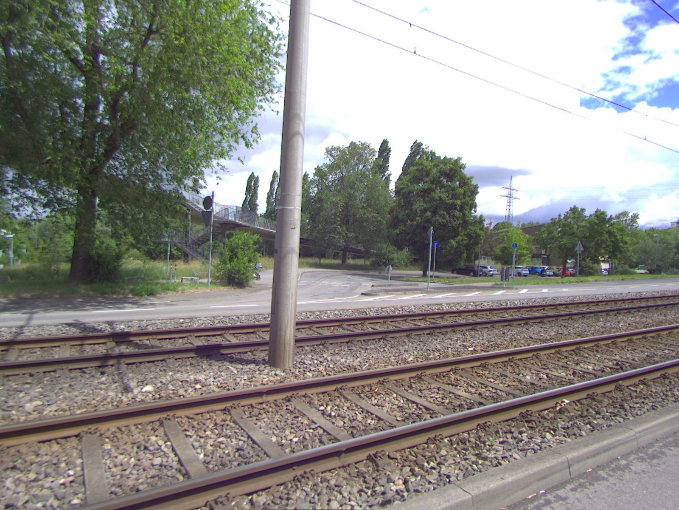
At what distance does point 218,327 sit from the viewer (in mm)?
7837

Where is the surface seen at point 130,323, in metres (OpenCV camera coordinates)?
(-3.81, 1.20, 7.46)

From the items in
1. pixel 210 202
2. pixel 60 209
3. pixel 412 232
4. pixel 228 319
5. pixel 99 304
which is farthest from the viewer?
pixel 412 232

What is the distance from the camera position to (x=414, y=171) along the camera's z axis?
39.1m

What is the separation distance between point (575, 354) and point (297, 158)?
5.51m

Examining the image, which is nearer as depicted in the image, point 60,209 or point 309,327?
point 309,327

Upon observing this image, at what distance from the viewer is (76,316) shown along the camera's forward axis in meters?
8.61

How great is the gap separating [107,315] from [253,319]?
338 cm

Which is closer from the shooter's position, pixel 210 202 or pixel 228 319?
pixel 228 319

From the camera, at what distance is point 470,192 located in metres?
39.5

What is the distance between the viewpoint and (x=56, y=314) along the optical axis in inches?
341

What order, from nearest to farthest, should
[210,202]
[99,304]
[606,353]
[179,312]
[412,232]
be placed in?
[606,353] → [179,312] → [99,304] → [210,202] → [412,232]

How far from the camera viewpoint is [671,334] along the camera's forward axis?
9276mm

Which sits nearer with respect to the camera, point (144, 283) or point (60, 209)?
point (60, 209)

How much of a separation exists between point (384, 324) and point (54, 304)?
30.2 ft

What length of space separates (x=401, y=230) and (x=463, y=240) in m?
5.36

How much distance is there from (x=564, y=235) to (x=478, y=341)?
44.3 metres

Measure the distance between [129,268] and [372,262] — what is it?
37.2 meters

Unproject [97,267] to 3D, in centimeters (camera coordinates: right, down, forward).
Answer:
(-943, 45, 1589)

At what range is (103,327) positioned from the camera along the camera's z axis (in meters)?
7.15

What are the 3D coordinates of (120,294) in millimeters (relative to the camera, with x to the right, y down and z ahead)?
(-7390, 1285, 13779)

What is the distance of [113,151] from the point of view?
49.3 ft

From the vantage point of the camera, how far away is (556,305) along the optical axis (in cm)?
1372
